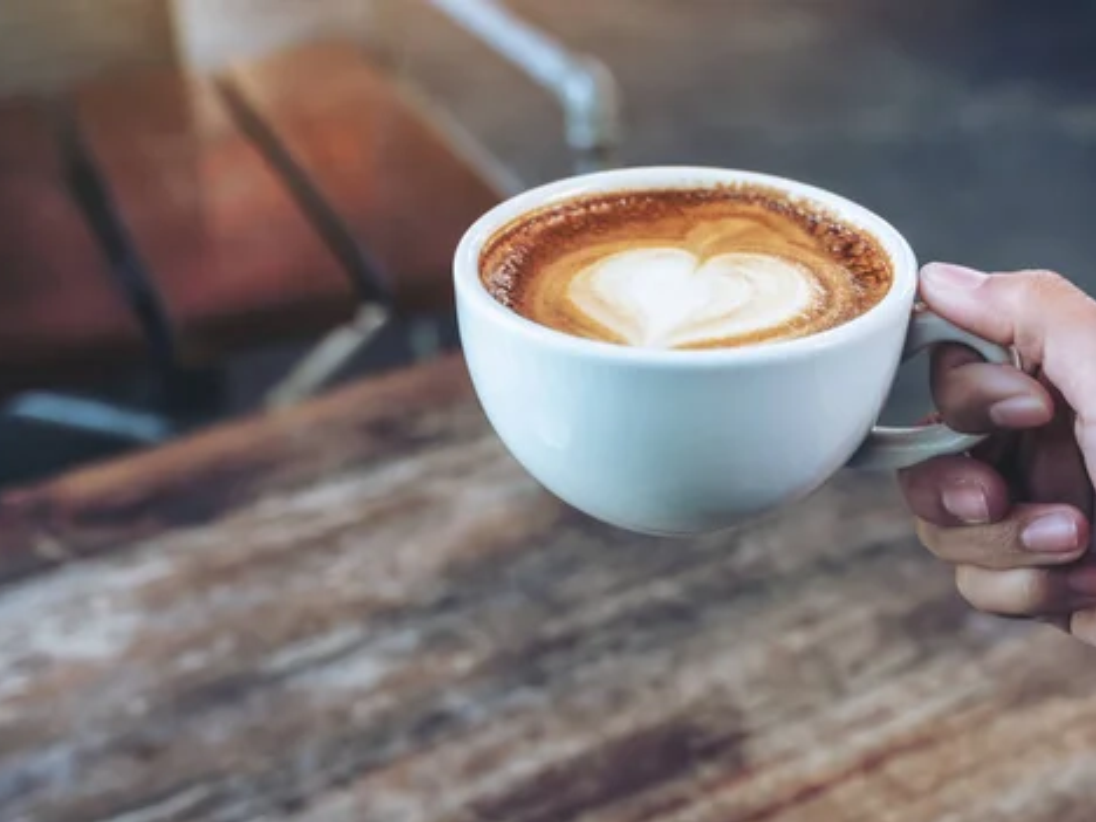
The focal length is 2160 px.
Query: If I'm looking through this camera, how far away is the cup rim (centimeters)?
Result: 53.9 cm
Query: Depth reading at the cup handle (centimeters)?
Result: 50.7 cm
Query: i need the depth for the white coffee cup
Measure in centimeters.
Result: 44.8 cm
